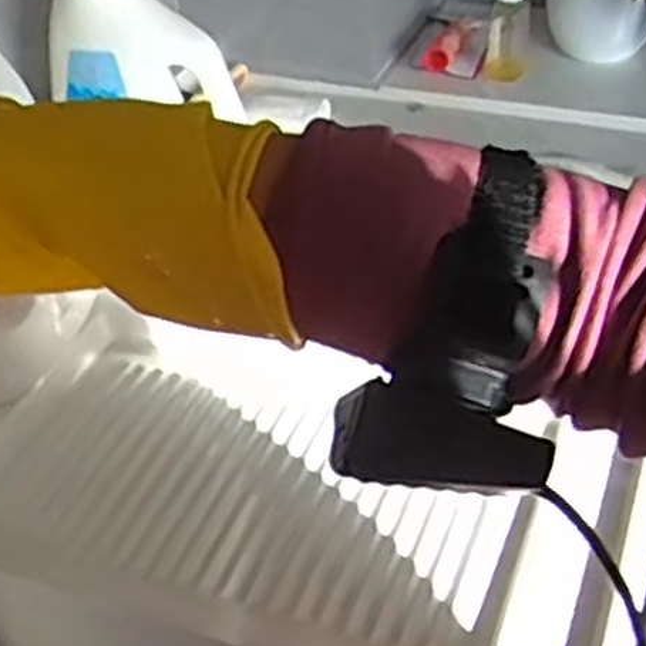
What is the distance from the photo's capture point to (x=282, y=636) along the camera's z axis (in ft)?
2.128

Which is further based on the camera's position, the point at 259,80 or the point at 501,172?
the point at 259,80

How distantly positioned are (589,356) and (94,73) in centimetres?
65.7

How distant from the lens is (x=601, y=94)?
3.821 feet

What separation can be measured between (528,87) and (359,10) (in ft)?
1.143

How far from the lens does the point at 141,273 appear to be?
1.107 ft

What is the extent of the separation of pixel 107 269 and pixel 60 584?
43.8cm

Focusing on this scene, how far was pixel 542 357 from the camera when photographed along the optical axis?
328mm

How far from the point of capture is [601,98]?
3.836ft

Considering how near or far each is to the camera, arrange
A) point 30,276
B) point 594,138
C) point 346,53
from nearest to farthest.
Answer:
1. point 30,276
2. point 594,138
3. point 346,53

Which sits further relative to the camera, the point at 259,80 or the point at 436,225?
the point at 259,80

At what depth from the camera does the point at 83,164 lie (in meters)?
0.325

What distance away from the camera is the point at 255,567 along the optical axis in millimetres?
772

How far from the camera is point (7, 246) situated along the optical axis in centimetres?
34.6

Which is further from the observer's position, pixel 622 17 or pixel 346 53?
pixel 346 53

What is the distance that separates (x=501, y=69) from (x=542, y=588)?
2.263ft

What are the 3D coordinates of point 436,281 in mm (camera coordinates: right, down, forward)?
(37, -14, 334)

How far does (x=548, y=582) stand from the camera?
0.620 m

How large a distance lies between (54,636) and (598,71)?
829 millimetres

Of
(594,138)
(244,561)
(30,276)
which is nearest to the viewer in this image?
(30,276)

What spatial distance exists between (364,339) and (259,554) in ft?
1.485

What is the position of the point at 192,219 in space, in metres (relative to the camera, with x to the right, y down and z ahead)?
(-0.040, -0.032, 0.316)

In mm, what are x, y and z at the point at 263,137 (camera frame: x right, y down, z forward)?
(-20, -63, 344)
